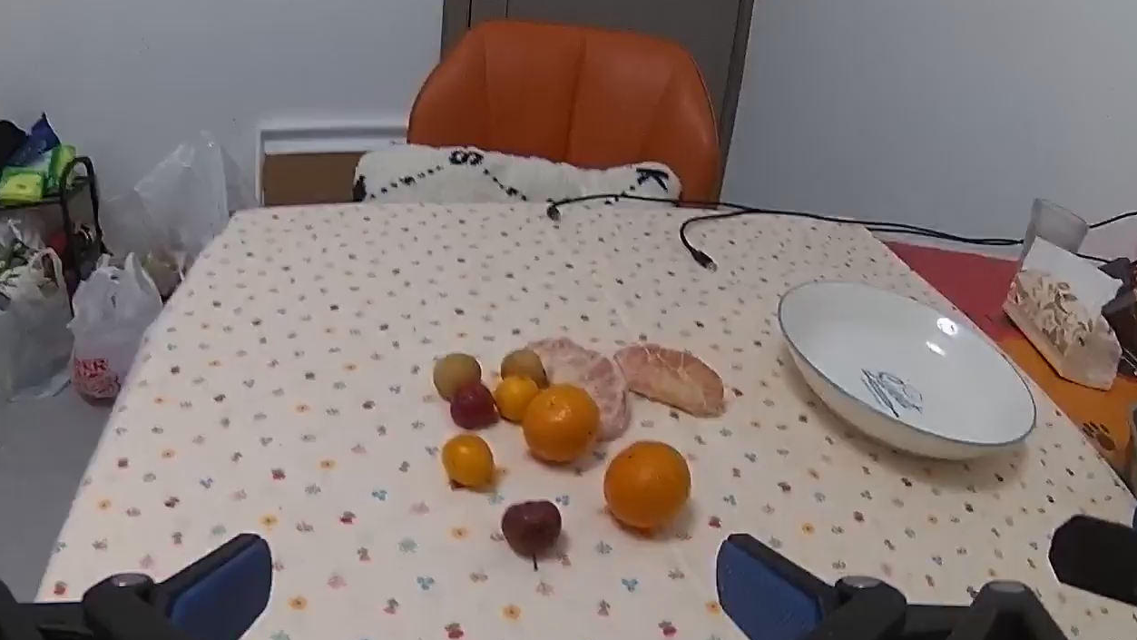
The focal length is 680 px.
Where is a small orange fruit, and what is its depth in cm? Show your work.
Pixel: (466, 455)
Opposite edges: (459, 435), (477, 488)
Size in pixels = √((477 - 459)² + (488 - 435)²) = 56 px
True size ≈ 2.7 cm
Depth = focal length · true size / size in pixels = 680 · 2.7 / 56 = 32.8 cm
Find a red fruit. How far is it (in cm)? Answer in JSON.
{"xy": [471, 406], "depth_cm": 35.8}
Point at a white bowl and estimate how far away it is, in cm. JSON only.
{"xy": [900, 369], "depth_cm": 44.4}
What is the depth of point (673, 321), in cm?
48.1
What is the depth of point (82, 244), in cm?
155.4
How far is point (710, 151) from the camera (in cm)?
90.8
